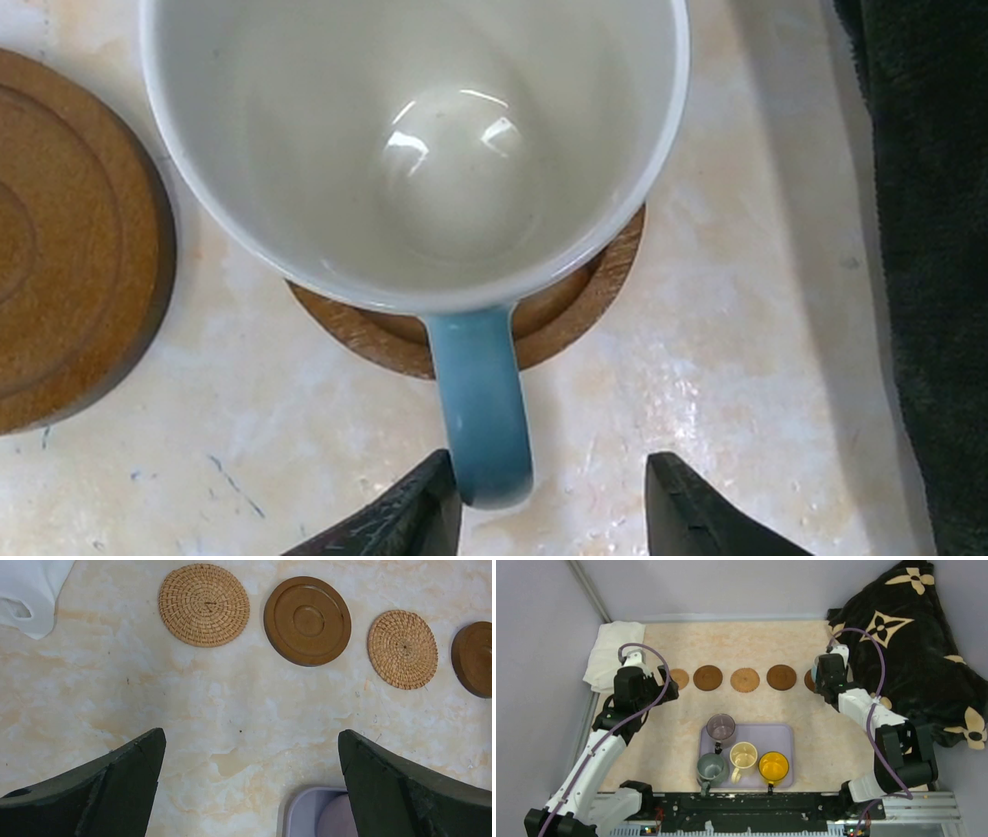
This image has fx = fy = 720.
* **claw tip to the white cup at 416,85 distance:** 10.8cm
